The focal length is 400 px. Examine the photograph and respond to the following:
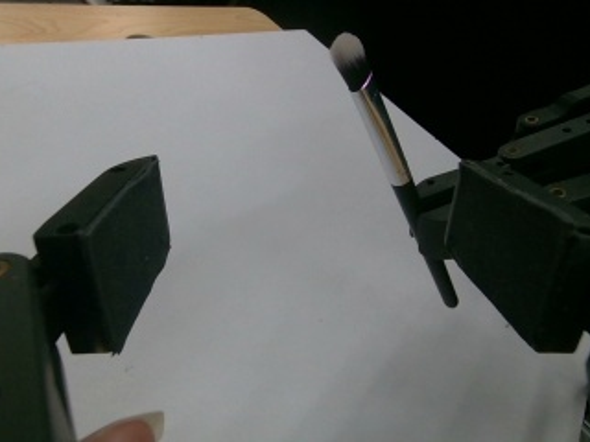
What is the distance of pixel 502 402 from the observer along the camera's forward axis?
0.919 feet

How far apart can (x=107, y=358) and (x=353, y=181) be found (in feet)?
0.865

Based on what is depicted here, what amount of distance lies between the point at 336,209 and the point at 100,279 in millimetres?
278

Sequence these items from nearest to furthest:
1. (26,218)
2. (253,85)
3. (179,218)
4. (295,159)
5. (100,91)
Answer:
(26,218), (179,218), (100,91), (295,159), (253,85)

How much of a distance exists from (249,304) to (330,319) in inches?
2.22

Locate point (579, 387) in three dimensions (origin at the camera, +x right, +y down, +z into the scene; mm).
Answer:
(229, 134, 325)

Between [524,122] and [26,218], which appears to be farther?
[26,218]

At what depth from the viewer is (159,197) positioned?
0.104 metres

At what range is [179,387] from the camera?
19.7 centimetres

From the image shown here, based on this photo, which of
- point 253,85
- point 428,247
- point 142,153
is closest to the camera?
point 428,247

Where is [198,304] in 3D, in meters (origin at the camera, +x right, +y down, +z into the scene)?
(-0.056, 0.049, 0.230)

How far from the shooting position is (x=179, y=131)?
325mm

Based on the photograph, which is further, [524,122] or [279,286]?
[279,286]

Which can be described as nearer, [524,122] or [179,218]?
[524,122]

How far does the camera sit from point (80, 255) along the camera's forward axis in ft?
0.236

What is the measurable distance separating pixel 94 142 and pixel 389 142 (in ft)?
0.767

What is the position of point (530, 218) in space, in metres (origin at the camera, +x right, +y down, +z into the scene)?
(0.045, -0.001, 0.078)

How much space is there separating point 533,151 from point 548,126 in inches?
0.83

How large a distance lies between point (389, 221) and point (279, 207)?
0.110 meters

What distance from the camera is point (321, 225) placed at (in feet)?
1.056

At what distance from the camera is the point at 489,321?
12.99 inches

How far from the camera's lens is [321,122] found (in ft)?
1.423

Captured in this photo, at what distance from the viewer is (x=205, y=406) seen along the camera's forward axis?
19.6cm
